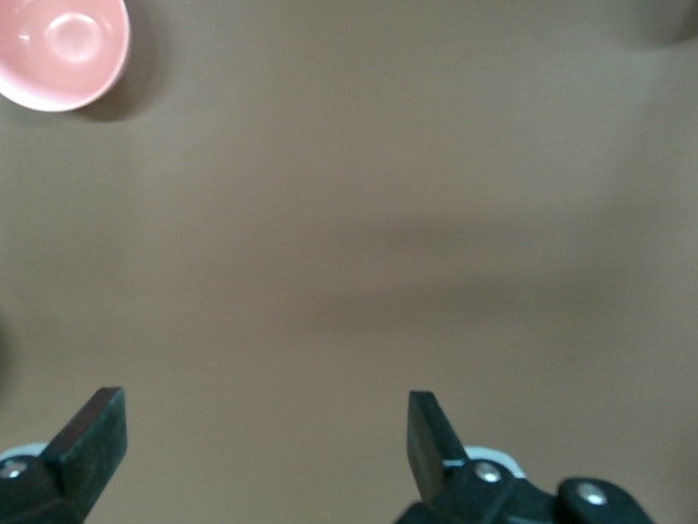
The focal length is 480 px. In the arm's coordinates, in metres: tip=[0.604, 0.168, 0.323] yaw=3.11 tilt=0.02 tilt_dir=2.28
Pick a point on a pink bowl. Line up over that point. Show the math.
Pink bowl: at (46, 29)
Going straight down, the gripper lands at: (285, 244)
Gap right in the picture ≈ -0.221 m
Gap up in the picture ≈ 0.208 m
Picture right, in the arm's axes = (cos(yaw), sin(yaw)) = (cos(3.11), sin(3.11)) = (-1.000, 0.032)
Picture up, in the arm's axes = (-sin(yaw), cos(yaw)) = (-0.032, -1.000)
Move = gap right × picture right + gap up × picture up = -0.221 × (-1.000, 0.032) + 0.208 × (-0.032, -1.000) = (0.214, -0.215) m
New position = tip + move = (0.604, 0.168) + (0.214, -0.215) = (0.818, -0.047) m
Distance to move = √(0.214² + (-0.215)²) = 0.303 m
Lined up before the move (within 0.02 m)? 0.303 ≥ 0.02, so no
